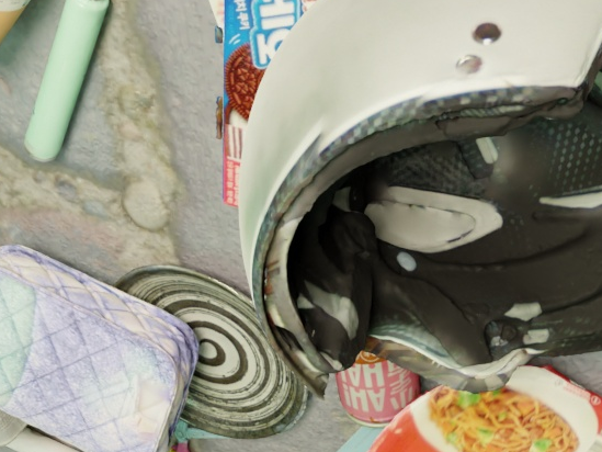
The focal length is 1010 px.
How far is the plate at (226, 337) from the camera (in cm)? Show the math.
Edges: (154, 265), (265, 437)
True size ≈ 16.1 cm
Size in pixels = √((265 - 154)² + (437 - 265)²) = 205 px
Distance from the camera = focal length × true size / size in pixels = 1010 × 16.1 / 205 = 79.3 cm
